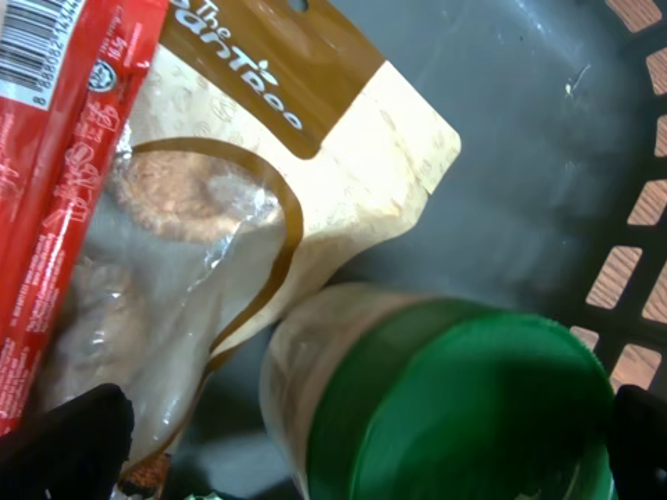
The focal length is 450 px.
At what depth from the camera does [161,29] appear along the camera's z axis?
0.119m

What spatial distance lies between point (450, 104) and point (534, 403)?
12.3 cm

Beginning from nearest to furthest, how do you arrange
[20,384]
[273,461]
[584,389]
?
[584,389], [20,384], [273,461]

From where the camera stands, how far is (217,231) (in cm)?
13.0

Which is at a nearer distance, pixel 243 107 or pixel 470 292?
pixel 243 107

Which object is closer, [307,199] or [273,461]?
[307,199]

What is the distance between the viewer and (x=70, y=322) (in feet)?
0.392

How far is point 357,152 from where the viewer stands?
146mm

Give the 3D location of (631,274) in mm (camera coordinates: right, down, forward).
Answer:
(108, 9, 155)

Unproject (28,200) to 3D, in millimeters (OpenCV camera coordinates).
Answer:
(-71, -12, 110)

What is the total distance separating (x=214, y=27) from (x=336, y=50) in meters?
0.042

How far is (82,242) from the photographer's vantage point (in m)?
0.115

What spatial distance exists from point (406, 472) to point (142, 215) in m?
0.095

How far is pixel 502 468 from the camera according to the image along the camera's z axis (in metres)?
0.081

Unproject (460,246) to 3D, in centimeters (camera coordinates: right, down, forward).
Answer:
(5.0, -0.1, 17.4)

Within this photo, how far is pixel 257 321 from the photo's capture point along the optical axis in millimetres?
150

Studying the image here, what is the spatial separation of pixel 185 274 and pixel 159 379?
3.1cm

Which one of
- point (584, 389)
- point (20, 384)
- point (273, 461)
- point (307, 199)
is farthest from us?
point (273, 461)

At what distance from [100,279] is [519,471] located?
0.365 feet

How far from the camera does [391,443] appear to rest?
0.245 ft

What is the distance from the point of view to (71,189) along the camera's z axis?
4.41 inches

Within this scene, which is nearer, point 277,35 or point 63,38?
point 63,38

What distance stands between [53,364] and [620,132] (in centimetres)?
21.4
